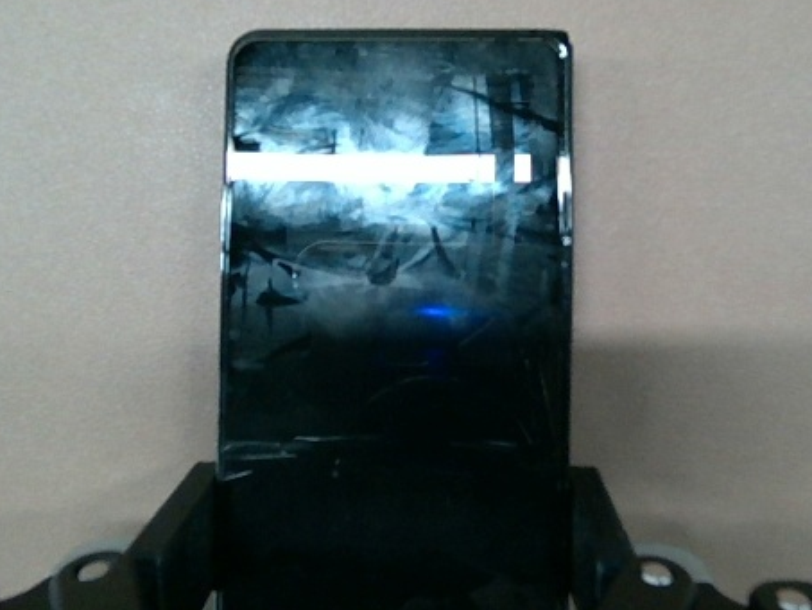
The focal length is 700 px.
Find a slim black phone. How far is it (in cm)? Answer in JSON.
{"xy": [397, 347], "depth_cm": 14.2}
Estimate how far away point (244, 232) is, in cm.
14.3
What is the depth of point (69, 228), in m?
0.154
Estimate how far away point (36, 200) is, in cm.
15.4
